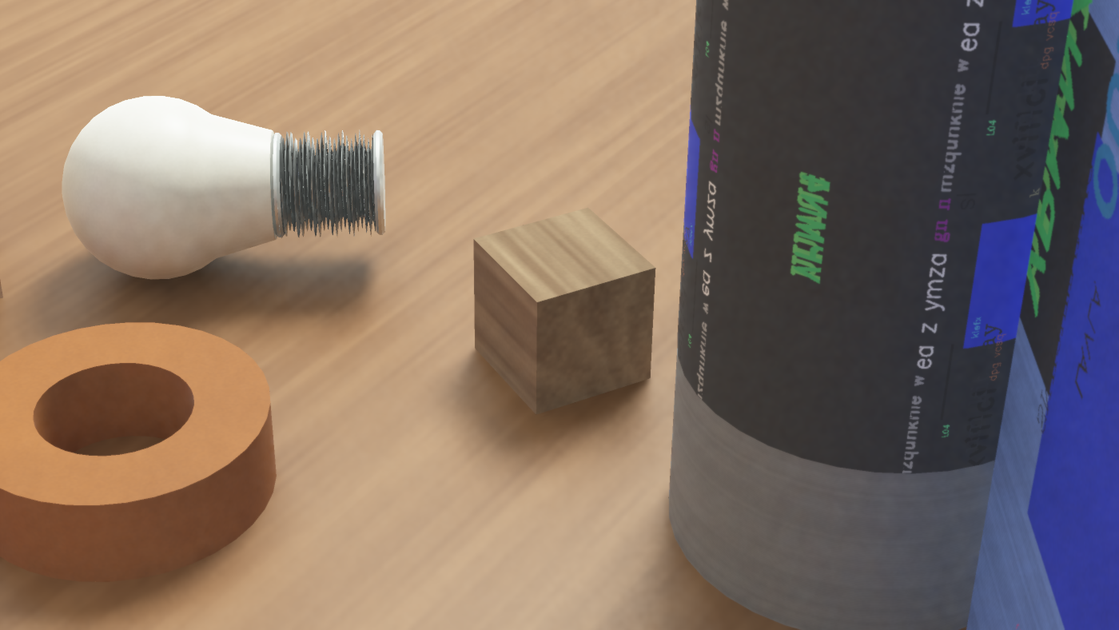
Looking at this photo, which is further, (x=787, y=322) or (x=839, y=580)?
(x=839, y=580)

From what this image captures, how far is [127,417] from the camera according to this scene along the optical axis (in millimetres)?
420

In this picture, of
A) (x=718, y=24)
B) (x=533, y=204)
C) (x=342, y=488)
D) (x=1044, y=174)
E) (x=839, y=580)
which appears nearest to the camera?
(x=1044, y=174)

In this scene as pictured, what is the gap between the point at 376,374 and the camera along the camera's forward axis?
44.3 cm

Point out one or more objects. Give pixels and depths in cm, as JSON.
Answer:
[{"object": "block", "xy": [563, 309], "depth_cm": 42.0}]

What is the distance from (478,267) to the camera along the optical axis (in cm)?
43.8

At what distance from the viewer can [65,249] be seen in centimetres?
48.6

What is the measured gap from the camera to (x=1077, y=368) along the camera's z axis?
28.8 cm

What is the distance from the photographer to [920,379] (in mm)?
339

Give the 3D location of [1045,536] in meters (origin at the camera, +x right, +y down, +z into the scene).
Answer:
(0.075, 0.034, 0.305)

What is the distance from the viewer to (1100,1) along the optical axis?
27.8cm

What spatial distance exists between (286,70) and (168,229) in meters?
0.130

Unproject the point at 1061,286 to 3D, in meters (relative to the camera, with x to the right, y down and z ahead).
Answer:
(0.076, -0.004, 0.297)

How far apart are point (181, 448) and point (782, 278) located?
5.02 inches

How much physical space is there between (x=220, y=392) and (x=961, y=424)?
152 millimetres

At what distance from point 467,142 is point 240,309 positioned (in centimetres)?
9.8

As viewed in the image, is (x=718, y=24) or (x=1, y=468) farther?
(x=1, y=468)

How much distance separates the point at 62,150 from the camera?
1.733 ft
